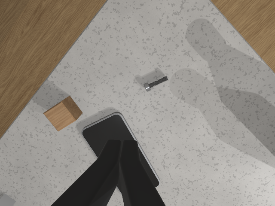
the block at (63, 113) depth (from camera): 10.0 in
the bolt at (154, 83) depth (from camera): 10.3 in
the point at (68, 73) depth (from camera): 10.7 in
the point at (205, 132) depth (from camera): 11.5 in
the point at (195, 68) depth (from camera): 10.4 in
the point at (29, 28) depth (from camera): 43.9 in
